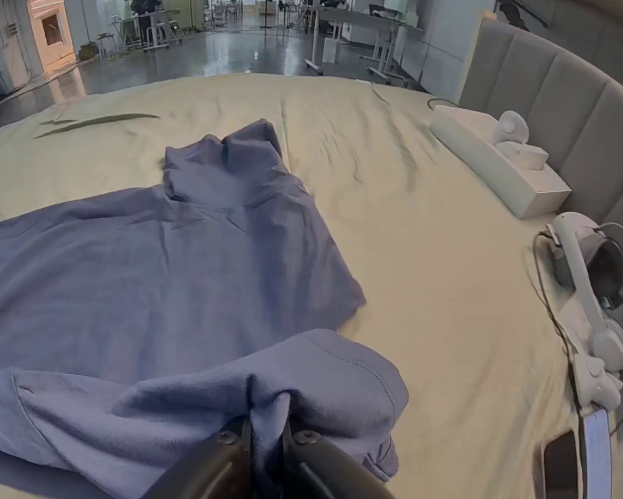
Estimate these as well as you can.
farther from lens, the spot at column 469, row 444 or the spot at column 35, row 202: The spot at column 35, row 202
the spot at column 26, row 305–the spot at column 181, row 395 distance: 10.1 inches
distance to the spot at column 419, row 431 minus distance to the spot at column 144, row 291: -1.6 inches
